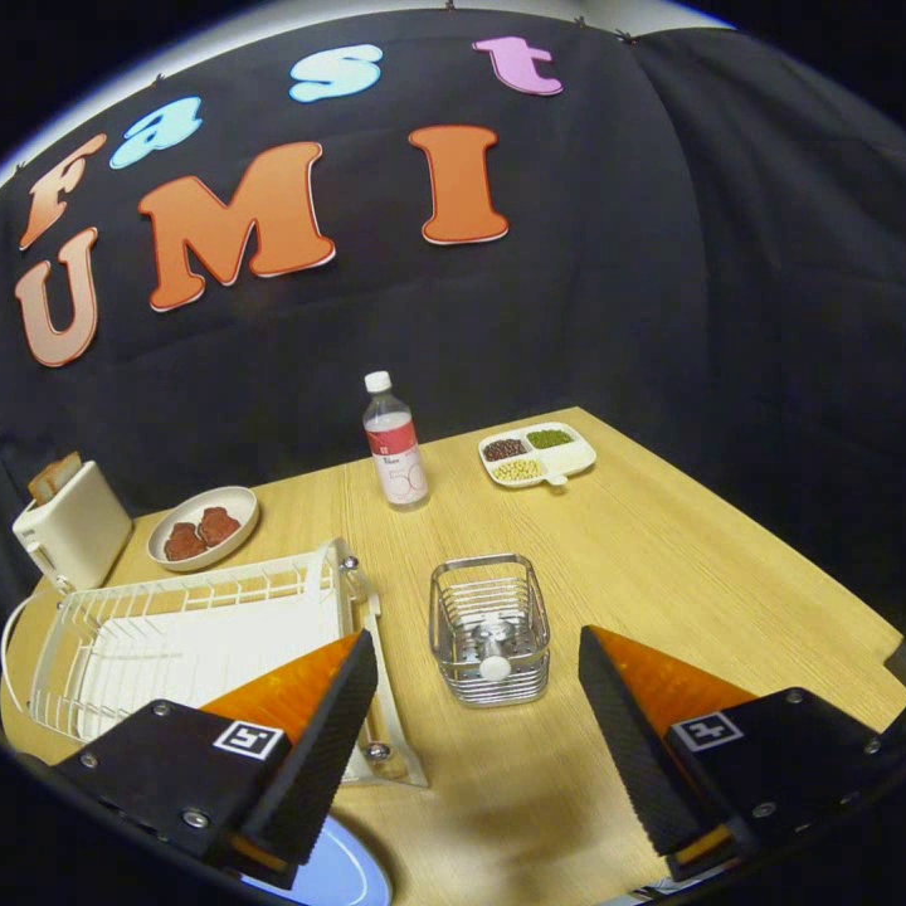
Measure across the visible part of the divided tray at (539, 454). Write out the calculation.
Real size ≈ 14.6 cm
Edge pixels: (485, 467), (591, 446)
Apparent size = √((591 − 485)² + (467 − 446)²) = 108 px
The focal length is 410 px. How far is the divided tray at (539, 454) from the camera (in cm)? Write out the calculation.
Depth = focal length × real size ÷ apparent size = 410 × 14.6 ÷ 108 = 55.4 cm
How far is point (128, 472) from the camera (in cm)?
61.9
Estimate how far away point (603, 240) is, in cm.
63.3
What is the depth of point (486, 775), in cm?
19.5
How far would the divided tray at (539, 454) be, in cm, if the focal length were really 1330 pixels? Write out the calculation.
Depth = focal length × real size ÷ apparent size = 1330 × 14.6 ÷ 108 = 179.8 cm
